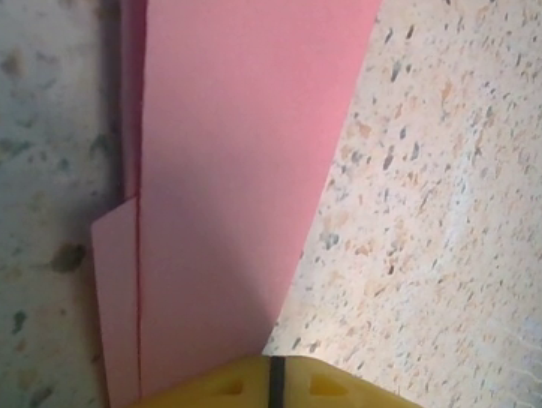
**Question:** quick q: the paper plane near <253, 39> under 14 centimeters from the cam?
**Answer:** yes

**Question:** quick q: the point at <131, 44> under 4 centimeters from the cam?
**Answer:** no

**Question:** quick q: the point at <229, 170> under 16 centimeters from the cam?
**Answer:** yes

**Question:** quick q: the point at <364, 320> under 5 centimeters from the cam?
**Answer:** no

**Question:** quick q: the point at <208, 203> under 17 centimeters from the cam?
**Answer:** yes

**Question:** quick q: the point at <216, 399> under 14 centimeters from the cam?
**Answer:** yes

